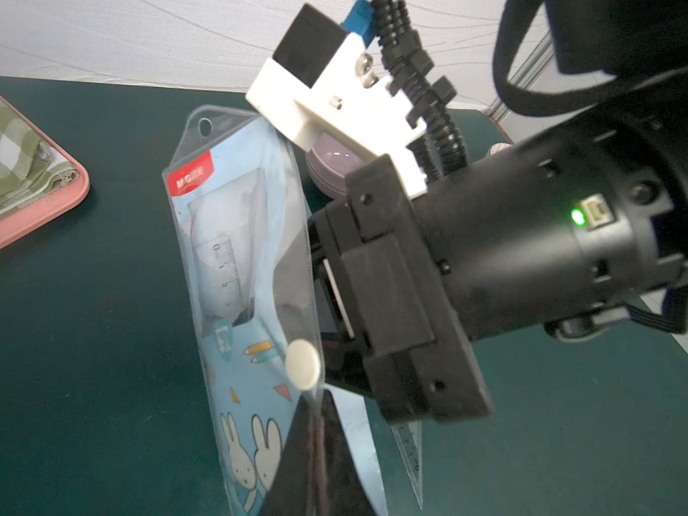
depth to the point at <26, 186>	23.8 cm
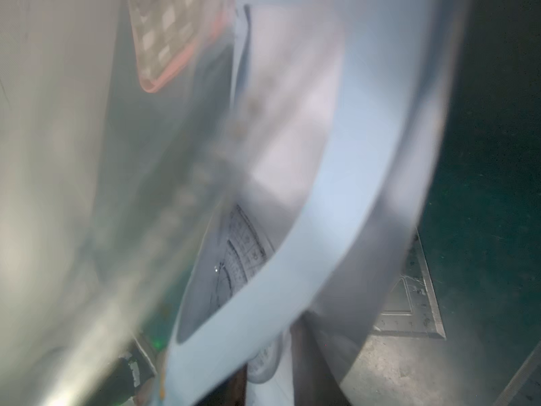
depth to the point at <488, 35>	15.3 cm
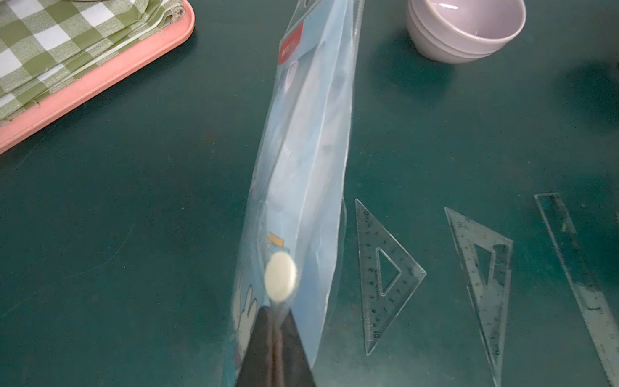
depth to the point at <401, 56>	33.4 cm
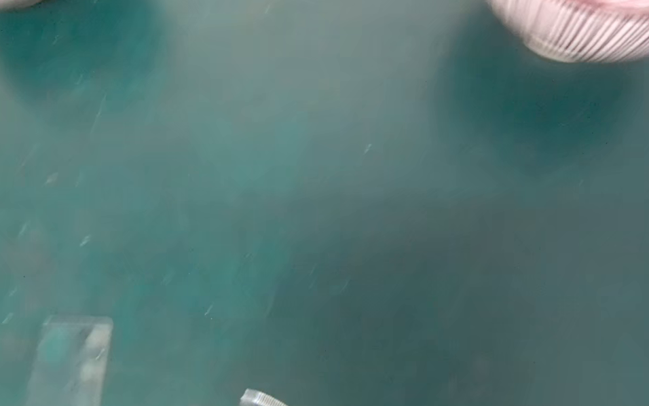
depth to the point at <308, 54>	23.7 cm
